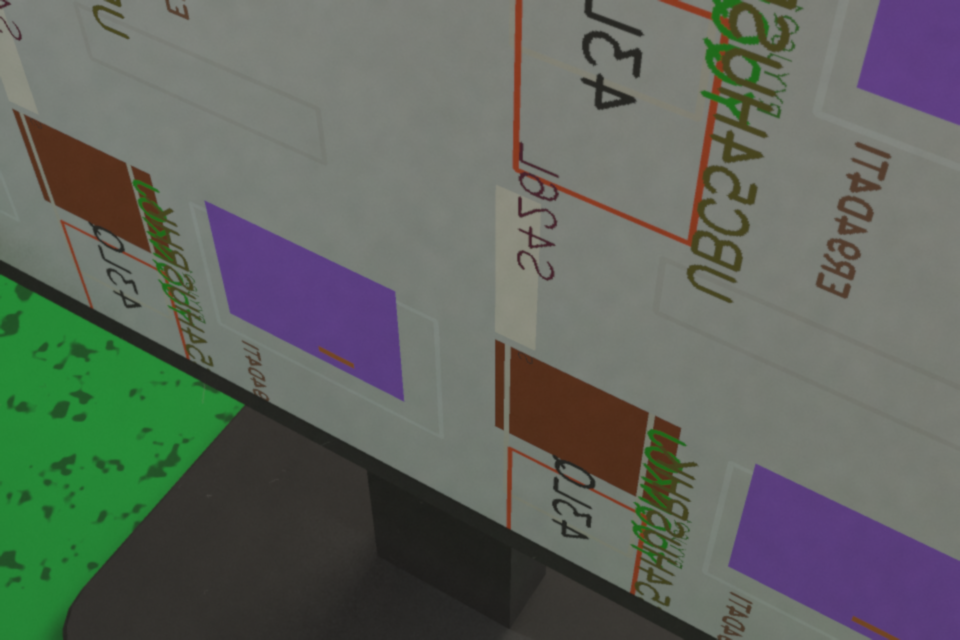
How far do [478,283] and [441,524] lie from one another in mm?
145

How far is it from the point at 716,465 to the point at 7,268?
0.269m

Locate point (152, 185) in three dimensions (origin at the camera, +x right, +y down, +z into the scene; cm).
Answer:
(-9.0, -3.7, 38.0)

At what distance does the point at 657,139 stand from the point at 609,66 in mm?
17

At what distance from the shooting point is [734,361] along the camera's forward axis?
0.295 meters

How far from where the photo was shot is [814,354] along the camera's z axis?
0.919ft

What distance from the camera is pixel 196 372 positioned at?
44.9cm

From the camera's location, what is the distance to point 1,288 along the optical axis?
59.0 centimetres

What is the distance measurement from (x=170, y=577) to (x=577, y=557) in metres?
0.170

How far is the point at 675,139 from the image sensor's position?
26.0cm

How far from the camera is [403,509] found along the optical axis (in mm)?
458

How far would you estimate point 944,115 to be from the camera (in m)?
0.224

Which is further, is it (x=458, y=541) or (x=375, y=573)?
(x=375, y=573)

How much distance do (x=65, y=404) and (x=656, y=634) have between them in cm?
24.9

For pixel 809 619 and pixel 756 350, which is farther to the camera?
pixel 809 619

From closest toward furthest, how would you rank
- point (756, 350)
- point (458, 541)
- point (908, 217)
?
point (908, 217), point (756, 350), point (458, 541)

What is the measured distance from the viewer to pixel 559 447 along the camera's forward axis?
35.8 cm

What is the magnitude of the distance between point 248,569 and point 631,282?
0.248 metres

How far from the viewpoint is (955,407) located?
0.268 meters

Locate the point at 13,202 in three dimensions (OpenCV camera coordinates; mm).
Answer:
(-146, -37, 435)

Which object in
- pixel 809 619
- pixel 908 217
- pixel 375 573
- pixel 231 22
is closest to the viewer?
pixel 908 217

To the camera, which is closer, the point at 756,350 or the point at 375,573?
the point at 756,350

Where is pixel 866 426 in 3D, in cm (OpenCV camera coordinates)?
(8.0, 2.2, 28.7)
